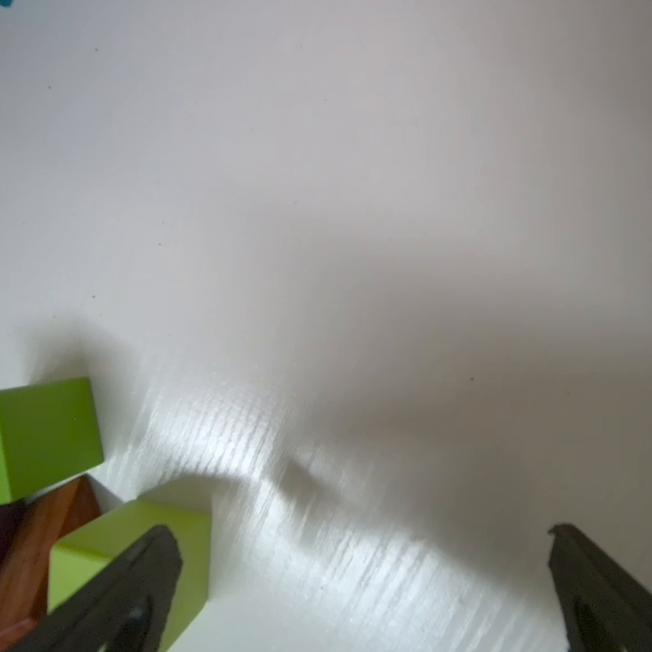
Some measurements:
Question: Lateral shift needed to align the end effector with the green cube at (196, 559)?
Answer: left by 48 millimeters

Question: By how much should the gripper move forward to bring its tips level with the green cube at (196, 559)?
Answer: 13 millimeters

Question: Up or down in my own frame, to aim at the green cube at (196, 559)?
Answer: down

